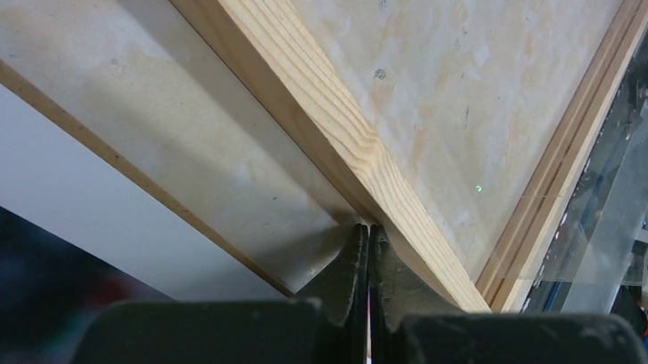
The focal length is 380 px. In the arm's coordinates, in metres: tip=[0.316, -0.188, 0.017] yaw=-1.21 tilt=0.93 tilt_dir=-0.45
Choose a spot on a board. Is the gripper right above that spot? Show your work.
Board: at (164, 124)
Going straight down, the gripper lands at: (359, 232)
Offset right in the picture ≈ -0.068 m
Offset up in the picture ≈ 0.048 m
Picture right, in the arm's axes = (cos(yaw), sin(yaw)) = (cos(-1.21), sin(-1.21)) = (0.353, -0.936)
Picture up, in the arm's axes = (-sin(yaw), cos(yaw)) = (0.936, 0.353)
Move = offset right × picture right + offset up × picture up = -0.068 × (0.353, -0.936) + 0.048 × (0.936, 0.353) = (0.021, 0.081) m
Goal = tip + move = (0.316, -0.188) + (0.021, 0.081) = (0.337, -0.107) m
Length of the move = √(0.021² + 0.081²) = 0.084 m
Lined up (within 0.02 m)? 0.084 ≥ 0.02, so no
